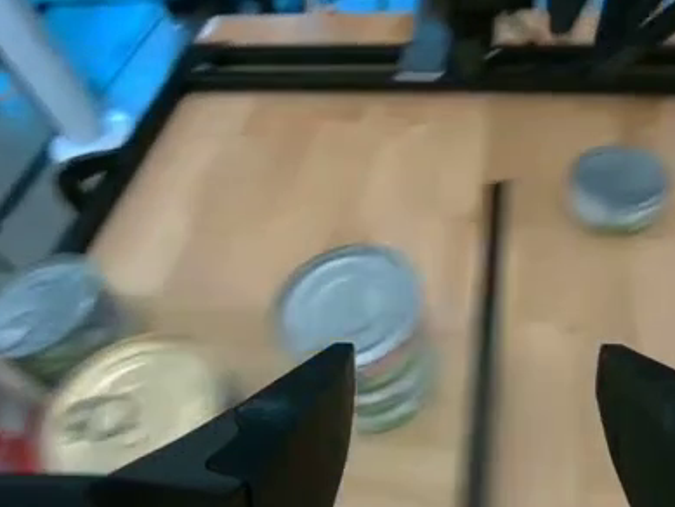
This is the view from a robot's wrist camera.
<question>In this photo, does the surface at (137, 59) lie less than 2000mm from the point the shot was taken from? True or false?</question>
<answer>False.</answer>
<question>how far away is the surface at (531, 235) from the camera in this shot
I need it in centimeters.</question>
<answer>Around 50.0cm.</answer>
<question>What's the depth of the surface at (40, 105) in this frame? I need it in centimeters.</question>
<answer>Around 217.6cm.</answer>
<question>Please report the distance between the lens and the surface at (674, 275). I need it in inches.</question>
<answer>Around 17.4in.</answer>
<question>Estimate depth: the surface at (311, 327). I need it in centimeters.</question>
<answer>Around 32.5cm.</answer>
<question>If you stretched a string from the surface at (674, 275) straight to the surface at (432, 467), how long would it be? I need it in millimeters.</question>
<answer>Around 271mm.</answer>
